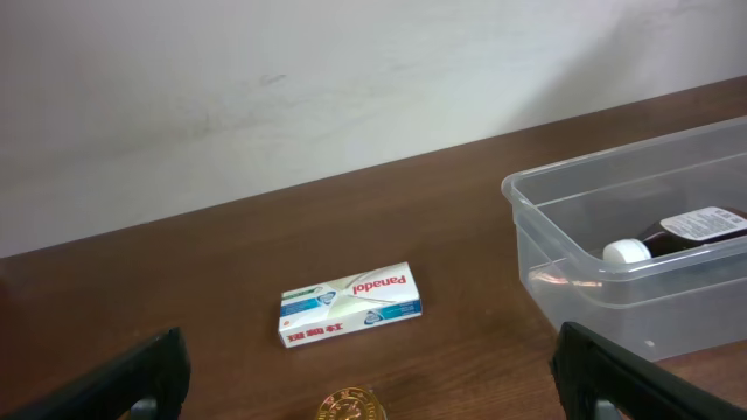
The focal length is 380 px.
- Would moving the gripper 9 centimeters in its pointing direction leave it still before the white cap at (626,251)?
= Yes.
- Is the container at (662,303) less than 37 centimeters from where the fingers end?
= Yes.
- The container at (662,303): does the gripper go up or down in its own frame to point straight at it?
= down
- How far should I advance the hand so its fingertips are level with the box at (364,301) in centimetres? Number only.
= 18.8
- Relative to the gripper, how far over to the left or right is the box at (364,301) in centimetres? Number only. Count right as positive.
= -0.9
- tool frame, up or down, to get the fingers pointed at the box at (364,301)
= down
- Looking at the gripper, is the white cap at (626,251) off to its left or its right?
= right
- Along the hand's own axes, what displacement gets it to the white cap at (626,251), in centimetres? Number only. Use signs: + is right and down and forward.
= (19.1, 8.1, 17.2)
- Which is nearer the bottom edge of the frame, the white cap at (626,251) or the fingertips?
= The fingertips.
